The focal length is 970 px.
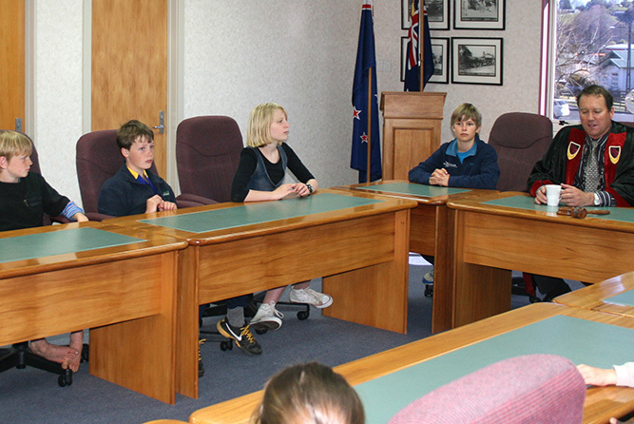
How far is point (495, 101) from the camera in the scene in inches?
308

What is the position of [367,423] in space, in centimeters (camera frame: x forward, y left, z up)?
(189, -10, -41)

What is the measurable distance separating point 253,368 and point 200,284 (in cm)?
65

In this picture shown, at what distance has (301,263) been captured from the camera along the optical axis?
4173 millimetres

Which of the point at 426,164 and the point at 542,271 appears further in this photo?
the point at 426,164

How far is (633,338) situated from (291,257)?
189 cm

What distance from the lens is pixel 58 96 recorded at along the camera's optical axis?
620cm

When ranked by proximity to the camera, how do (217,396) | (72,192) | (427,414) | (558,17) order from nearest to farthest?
(427,414), (217,396), (72,192), (558,17)

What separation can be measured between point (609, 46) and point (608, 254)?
12.1 feet

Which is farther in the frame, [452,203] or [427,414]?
[452,203]

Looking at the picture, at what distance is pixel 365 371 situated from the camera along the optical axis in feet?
7.19

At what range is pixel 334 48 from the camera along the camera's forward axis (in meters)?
8.21

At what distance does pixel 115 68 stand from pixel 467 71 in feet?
9.60

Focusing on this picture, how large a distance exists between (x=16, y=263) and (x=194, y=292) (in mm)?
757

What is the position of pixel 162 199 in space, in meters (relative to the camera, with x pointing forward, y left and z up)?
(4.40, 0.70, 0.06)

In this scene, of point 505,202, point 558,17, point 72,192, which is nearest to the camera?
point 505,202

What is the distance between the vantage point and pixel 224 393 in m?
3.88

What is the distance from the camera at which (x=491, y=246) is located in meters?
4.58

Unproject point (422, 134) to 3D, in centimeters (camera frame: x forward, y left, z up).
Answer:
(761, -82, 61)

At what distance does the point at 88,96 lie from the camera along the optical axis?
6.36m

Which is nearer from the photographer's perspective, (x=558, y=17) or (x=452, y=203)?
(x=452, y=203)

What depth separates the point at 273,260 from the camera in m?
4.03

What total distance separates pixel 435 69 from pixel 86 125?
314 cm
